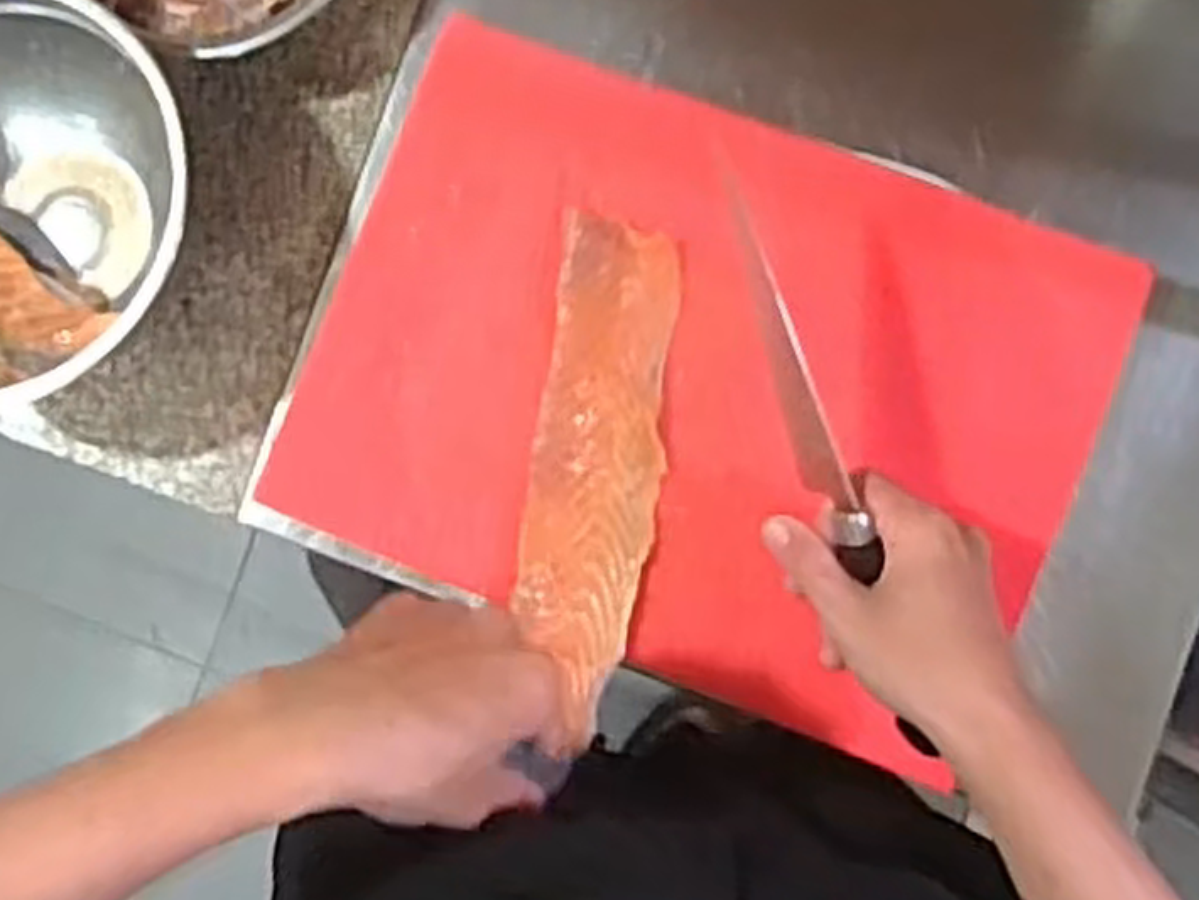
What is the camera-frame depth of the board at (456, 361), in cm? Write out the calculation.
Edge pixels: (347, 253), (1059, 530)
Actual size across the line of sight ≈ 38.5 cm
Size in pixels = √((1059 − 347)² + (530 − 253)²) = 764 px
Focal length ≈ 1350 px
Distance = focal length × actual size ÷ size in pixels = 1350 × 38.5 ÷ 764 = 68.0 cm
